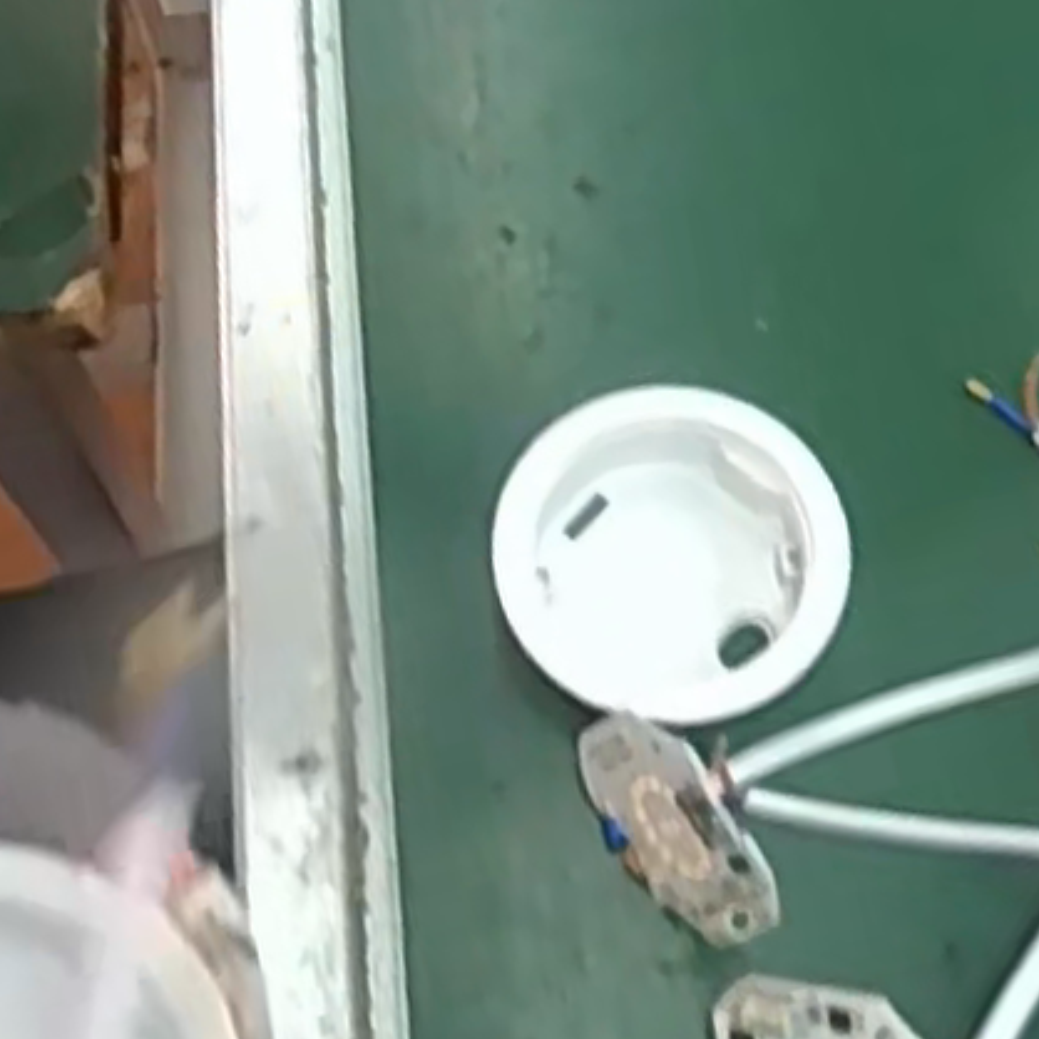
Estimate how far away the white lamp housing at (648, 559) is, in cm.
36.0
